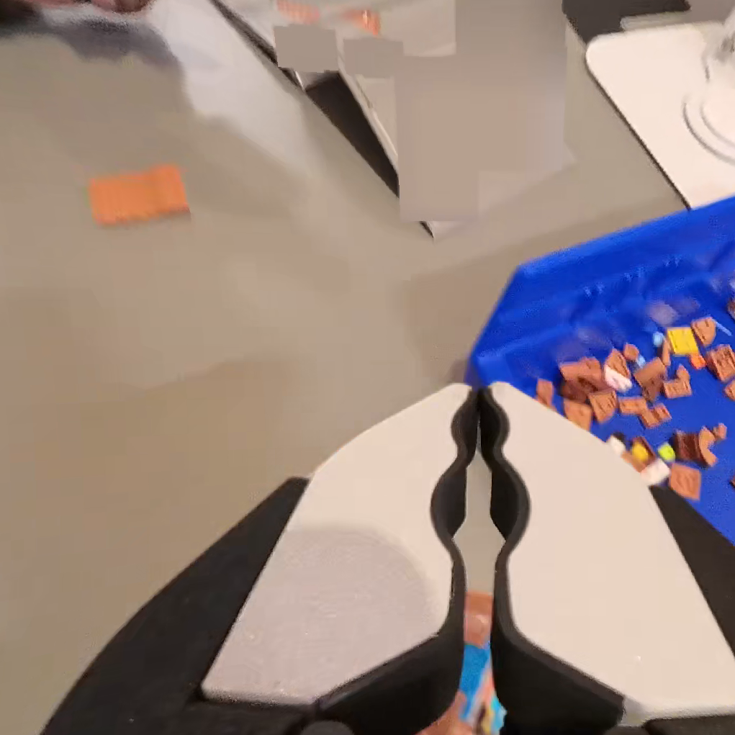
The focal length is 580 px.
How much distance separates the camera from pixel (377, 225)?
(1) 6.1 in (2) 9.3 in (3) 3.9 in (4) 14.3 in
4

How far off is pixel (220, 418) from whoever took this picture?
(1) 7.7 in (2) 11.9 in (3) 28.2 in (4) 18.3 in
2

Given pixel (155, 332) and pixel (517, 508), return the one farther from the camera.
(1) pixel (517, 508) (2) pixel (155, 332)
2

